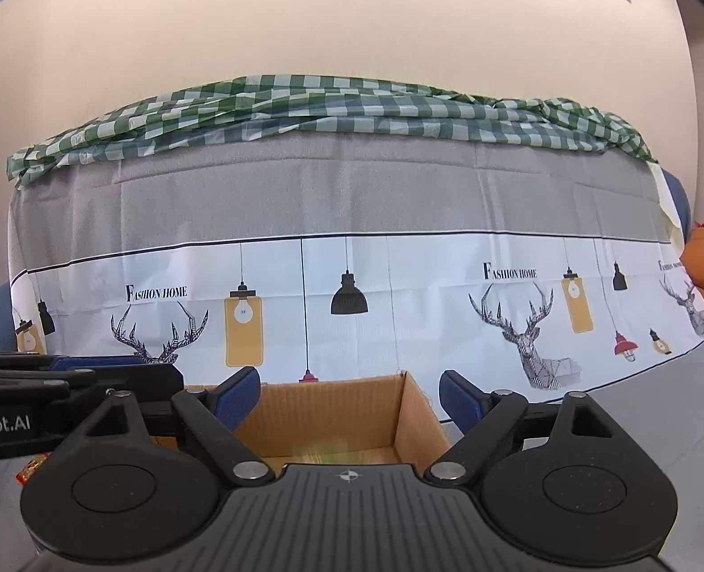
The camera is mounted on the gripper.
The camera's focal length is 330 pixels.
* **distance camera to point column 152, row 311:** 19 in
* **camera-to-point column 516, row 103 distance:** 23 in
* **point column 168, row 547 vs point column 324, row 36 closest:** point column 168, row 547
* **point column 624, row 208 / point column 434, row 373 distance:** 27 in
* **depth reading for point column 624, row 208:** 25 in
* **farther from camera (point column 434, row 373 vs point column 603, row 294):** point column 603, row 294
